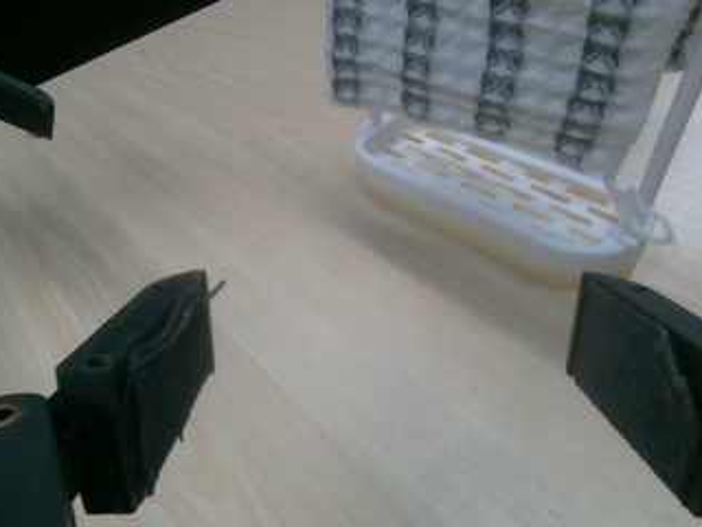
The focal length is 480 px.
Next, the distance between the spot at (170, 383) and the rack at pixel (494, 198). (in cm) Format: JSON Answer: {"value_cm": 21.6}
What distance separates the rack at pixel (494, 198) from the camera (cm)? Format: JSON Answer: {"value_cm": 25.7}
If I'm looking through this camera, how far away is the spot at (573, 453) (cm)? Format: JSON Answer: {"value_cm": 18.0}
